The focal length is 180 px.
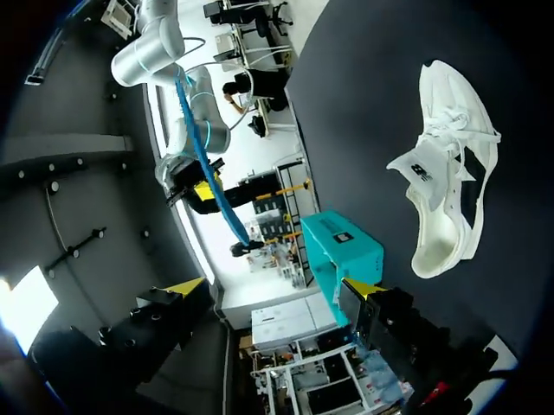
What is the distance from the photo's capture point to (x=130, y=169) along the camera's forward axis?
246.0 centimetres

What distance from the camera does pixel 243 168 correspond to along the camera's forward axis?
121.68 inches

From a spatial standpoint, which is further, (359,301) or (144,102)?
(144,102)

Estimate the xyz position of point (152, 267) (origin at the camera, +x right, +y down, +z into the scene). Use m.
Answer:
(-2.180, 0.988, 2.622)

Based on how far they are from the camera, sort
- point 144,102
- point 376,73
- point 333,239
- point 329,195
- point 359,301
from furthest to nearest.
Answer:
1. point 144,102
2. point 329,195
3. point 333,239
4. point 376,73
5. point 359,301

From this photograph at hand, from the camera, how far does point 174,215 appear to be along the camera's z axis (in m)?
2.848

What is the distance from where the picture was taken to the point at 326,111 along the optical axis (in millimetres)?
540

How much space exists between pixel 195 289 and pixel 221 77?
3712 millimetres

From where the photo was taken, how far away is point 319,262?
0.885 meters

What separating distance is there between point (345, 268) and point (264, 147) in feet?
9.467

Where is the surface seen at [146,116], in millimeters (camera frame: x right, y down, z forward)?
(-2250, -1684, 2284)

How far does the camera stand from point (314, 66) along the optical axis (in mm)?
463

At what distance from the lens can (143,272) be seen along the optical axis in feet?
7.589

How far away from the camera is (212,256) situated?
3.597 metres

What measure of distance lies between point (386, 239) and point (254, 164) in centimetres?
288.7

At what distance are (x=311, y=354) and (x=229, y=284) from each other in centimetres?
236.4

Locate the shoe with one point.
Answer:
(446, 173)

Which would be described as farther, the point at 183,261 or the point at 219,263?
the point at 219,263
